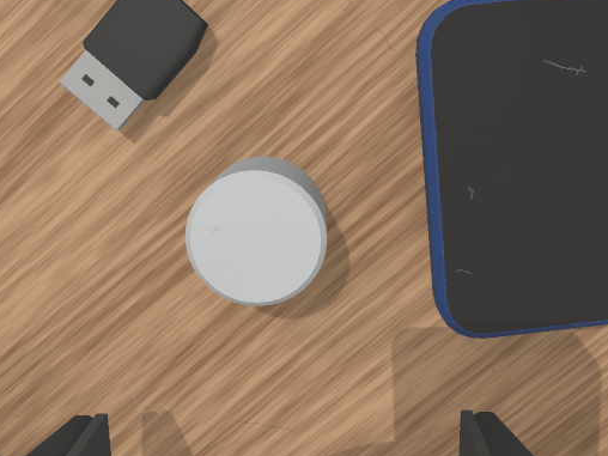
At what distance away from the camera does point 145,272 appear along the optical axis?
0.142 m

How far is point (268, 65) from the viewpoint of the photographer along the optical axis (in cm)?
13.0

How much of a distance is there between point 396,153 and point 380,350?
1.83 inches

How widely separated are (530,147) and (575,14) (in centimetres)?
2.7

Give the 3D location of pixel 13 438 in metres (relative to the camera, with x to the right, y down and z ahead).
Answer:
(-0.069, 0.050, 0.153)

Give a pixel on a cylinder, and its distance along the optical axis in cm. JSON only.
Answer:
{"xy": [257, 232], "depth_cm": 11.7}

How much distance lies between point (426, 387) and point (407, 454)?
0.019 meters

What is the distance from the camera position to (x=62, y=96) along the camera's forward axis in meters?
0.132

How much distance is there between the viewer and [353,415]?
150mm

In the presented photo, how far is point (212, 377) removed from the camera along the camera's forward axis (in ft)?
0.485

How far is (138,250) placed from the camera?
5.52 inches

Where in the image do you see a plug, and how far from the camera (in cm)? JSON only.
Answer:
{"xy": [134, 52], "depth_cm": 12.1}

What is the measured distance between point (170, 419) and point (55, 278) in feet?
0.140

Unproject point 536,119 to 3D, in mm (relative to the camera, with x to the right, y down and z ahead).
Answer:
(48, -22, 123)

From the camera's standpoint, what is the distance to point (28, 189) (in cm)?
13.7

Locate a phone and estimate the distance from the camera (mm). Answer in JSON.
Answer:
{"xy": [602, 151], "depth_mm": 124}

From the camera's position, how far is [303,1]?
12.6cm
